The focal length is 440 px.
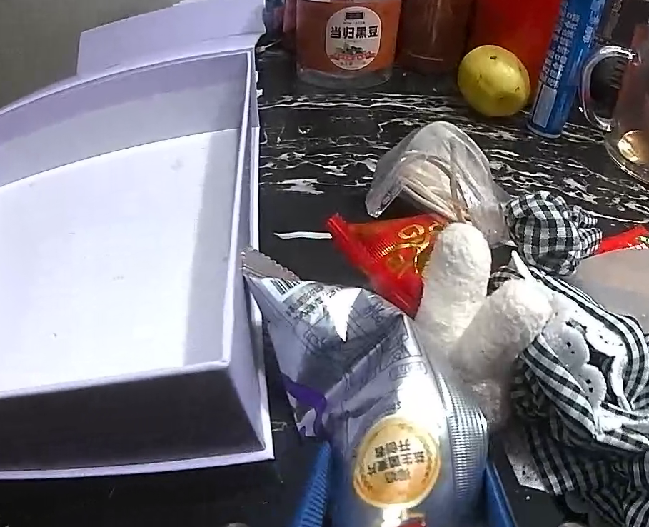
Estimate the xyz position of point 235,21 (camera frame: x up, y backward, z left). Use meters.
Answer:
(0.272, -0.431, 0.107)

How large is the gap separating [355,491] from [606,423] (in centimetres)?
6.6

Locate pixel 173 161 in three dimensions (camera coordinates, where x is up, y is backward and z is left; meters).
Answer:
(0.066, -0.262, 0.096)

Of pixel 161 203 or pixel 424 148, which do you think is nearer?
pixel 424 148

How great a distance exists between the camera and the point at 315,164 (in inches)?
10.13

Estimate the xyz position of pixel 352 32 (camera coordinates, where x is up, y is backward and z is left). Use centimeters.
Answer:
(17.6, -30.0, -1.4)

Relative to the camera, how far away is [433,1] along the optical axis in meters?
0.315

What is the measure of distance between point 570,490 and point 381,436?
69mm

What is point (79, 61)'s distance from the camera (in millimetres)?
418

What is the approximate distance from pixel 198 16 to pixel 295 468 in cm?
48.6

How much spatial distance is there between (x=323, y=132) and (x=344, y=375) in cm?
20.4

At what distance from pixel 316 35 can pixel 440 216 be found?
22.2 centimetres

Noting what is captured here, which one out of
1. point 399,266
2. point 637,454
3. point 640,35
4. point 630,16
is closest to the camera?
point 637,454

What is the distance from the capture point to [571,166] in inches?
10.48

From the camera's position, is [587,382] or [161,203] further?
[161,203]

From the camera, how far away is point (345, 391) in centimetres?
11.6

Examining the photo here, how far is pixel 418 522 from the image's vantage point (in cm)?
8.2

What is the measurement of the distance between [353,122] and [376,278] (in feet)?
0.561

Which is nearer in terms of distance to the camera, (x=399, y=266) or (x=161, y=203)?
(x=399, y=266)

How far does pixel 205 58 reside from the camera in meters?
0.247

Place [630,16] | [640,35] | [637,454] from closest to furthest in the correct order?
[637,454] < [640,35] < [630,16]

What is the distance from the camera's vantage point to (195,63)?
0.248 meters

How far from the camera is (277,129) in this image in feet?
0.952
